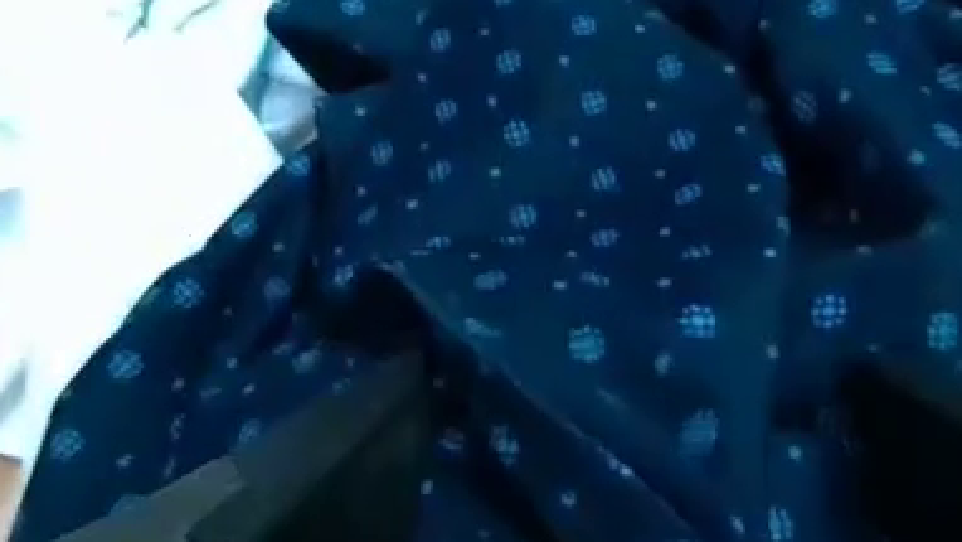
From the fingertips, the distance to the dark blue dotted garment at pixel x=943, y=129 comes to 60 mm.
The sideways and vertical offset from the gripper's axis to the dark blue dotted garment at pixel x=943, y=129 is 46 mm right and 30 mm up.
